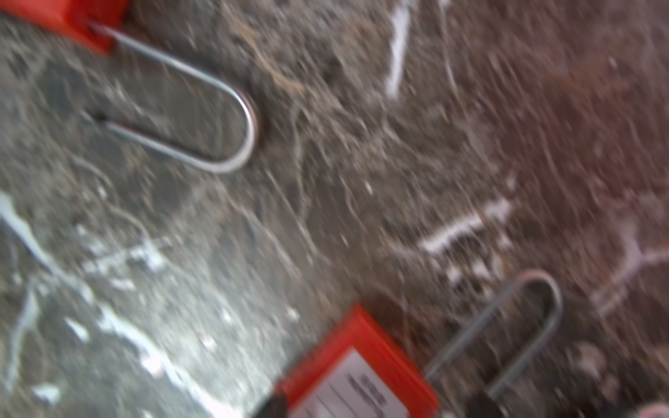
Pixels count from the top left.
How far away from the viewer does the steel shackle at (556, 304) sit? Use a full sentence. The steel shackle at (556, 304) is at a depth of 11.6 centimetres.
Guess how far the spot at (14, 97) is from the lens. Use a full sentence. In camera coordinates, the spot at (14, 97) has a depth of 12.9 centimetres.
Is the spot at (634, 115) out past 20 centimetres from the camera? nope
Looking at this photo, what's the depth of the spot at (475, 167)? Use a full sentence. The photo places the spot at (475, 167) at a depth of 12.0 centimetres.
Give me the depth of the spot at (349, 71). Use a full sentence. Looking through the camera, the spot at (349, 71) is about 12.3 centimetres away.
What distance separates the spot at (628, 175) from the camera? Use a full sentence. From the lens, the spot at (628, 175) is about 11.7 centimetres away.
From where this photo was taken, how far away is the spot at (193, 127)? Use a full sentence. The estimated depth of the spot at (193, 127) from the camera is 12.6 centimetres.
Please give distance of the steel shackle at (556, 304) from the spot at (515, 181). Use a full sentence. The segment joining the steel shackle at (556, 304) and the spot at (515, 181) has a length of 4.8 centimetres.
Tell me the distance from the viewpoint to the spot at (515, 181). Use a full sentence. Seen from the camera, the spot at (515, 181) lies at a depth of 11.9 centimetres.
